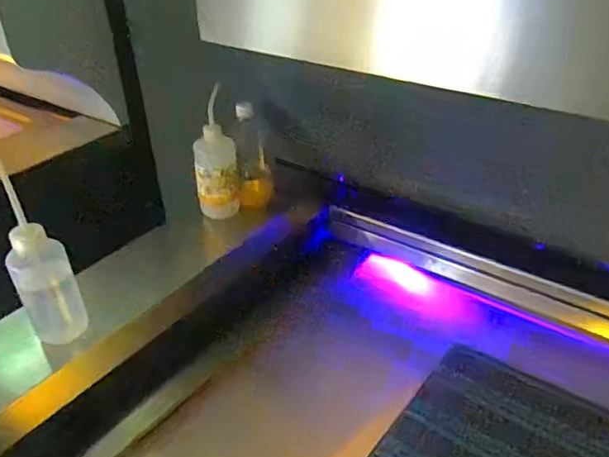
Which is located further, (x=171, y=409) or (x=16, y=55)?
(x=16, y=55)

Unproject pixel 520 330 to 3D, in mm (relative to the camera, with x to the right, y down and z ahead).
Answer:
(449, 214, 1173)

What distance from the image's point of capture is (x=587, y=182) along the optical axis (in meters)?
1.07

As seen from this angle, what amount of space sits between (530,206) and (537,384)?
38.9 cm

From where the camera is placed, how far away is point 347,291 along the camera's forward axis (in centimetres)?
121.6

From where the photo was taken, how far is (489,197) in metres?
1.16

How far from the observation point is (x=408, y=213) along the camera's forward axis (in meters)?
1.19

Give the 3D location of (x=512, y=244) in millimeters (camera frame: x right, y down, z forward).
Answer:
(424, 34, 1159)

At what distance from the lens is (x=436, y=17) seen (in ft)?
8.09

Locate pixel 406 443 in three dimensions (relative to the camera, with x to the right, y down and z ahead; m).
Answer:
(0.149, 0.315, 0.804)

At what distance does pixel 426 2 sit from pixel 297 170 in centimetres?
171.8

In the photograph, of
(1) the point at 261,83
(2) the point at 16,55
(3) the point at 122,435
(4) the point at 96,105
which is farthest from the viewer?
(4) the point at 96,105

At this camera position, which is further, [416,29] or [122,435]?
[416,29]

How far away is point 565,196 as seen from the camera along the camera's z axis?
1100 millimetres

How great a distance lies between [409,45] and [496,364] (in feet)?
6.57

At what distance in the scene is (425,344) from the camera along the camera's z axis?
1.22 metres

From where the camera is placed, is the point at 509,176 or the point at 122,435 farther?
the point at 509,176

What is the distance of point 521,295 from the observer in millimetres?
1167

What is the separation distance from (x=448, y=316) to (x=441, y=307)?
0.02 meters

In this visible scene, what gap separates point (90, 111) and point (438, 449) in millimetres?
1227

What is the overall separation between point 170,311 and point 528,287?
724mm

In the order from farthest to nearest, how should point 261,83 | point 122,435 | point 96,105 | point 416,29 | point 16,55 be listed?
point 416,29 → point 96,105 → point 16,55 → point 261,83 → point 122,435

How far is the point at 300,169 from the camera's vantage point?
1111 millimetres
